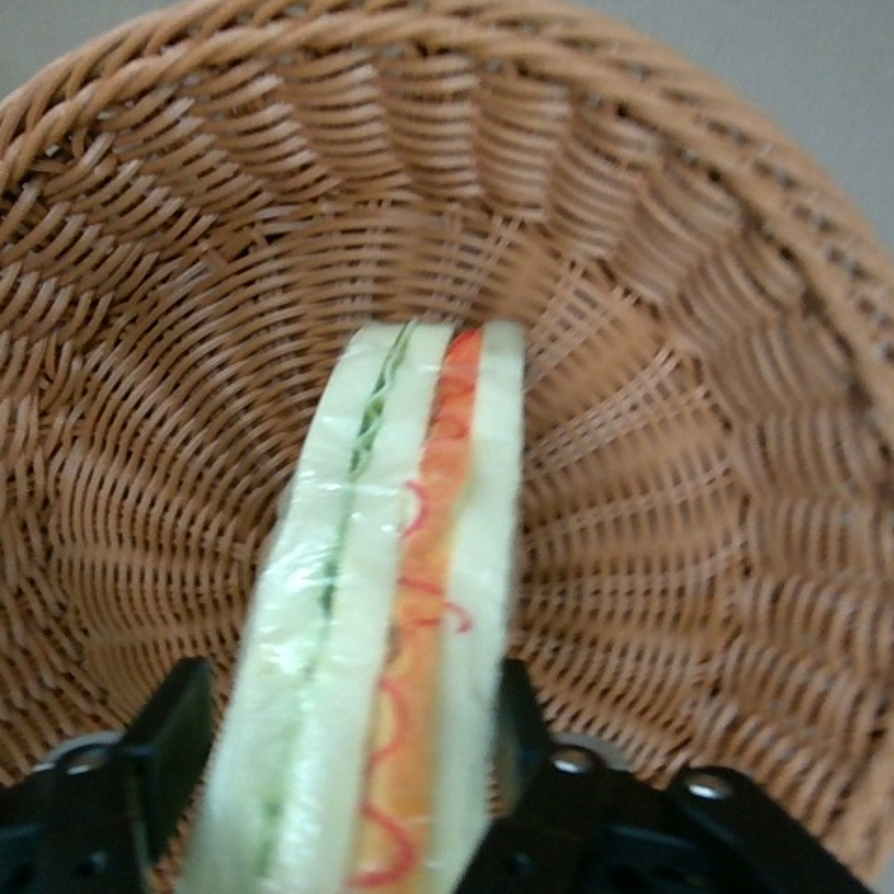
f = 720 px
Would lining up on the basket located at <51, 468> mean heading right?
no

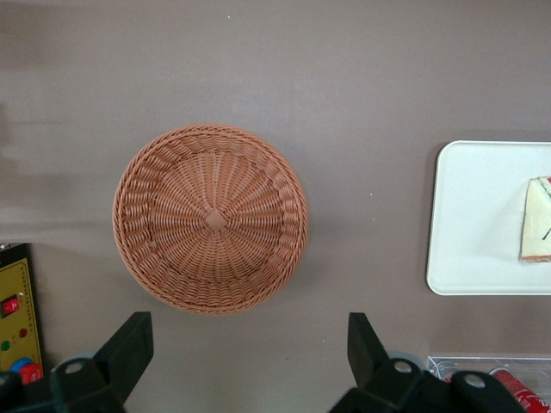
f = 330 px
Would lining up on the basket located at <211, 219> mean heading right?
no

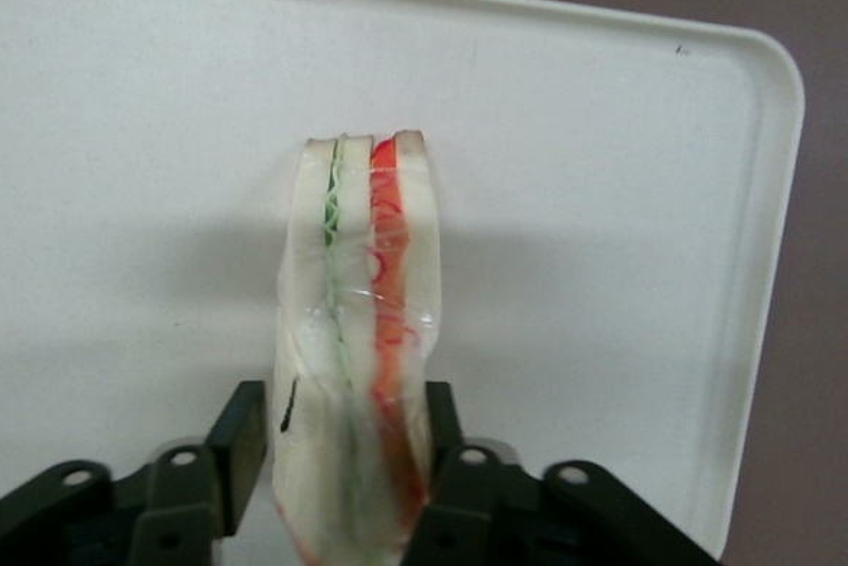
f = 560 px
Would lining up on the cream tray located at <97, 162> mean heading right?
no

